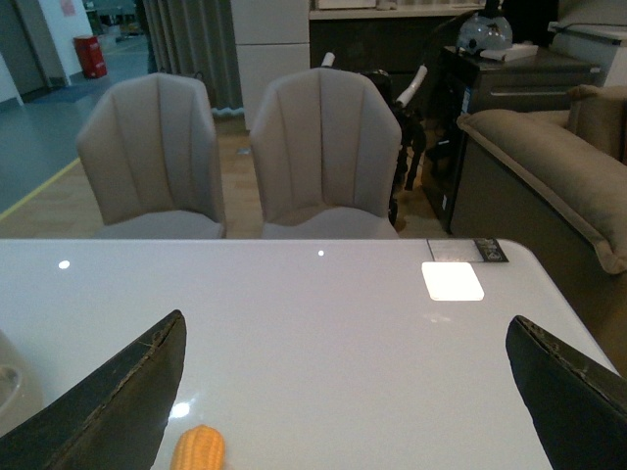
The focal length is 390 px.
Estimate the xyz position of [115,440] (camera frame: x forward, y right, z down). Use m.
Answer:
(0.071, -0.036, 0.037)

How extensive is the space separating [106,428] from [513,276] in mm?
729

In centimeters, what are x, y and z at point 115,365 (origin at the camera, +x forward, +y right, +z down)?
(7.7, -3.9, 2.5)

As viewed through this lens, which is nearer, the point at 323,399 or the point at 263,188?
the point at 323,399

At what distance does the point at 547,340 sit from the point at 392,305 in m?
0.55

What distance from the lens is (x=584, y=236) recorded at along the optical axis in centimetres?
99.9

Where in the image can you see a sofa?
(549, 166)

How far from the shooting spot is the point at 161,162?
4.138 ft

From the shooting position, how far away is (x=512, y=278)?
0.68 metres

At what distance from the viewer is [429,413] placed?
18.35 inches

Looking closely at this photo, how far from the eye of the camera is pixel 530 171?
1235mm

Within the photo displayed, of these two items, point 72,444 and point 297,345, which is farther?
point 297,345

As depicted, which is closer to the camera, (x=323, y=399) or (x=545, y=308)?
(x=323, y=399)

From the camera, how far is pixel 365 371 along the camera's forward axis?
0.52m

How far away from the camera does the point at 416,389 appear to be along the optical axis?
495 millimetres

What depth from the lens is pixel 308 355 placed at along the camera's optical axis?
54.2 cm

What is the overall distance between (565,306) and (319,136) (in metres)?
0.80

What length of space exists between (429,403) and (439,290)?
0.733 feet
